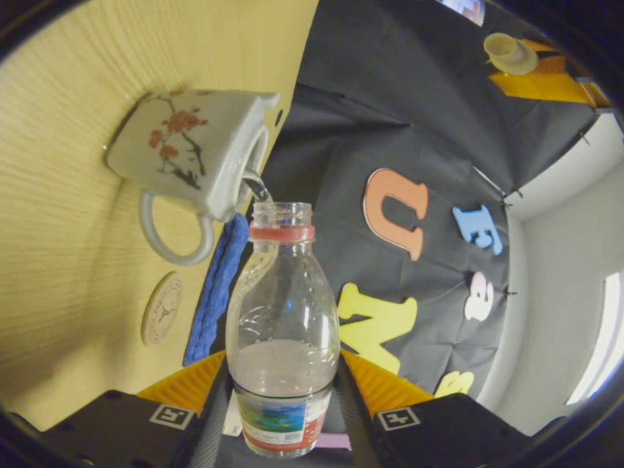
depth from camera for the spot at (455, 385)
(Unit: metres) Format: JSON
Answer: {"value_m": 0.806}
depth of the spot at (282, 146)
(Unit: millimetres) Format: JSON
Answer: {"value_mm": 836}
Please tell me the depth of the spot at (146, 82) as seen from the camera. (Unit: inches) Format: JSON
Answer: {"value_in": 2.9}
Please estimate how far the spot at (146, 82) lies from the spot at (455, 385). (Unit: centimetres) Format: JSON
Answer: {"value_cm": 139.8}
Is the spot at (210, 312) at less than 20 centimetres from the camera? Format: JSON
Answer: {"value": false}
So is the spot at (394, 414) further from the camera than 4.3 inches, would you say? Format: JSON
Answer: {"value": false}
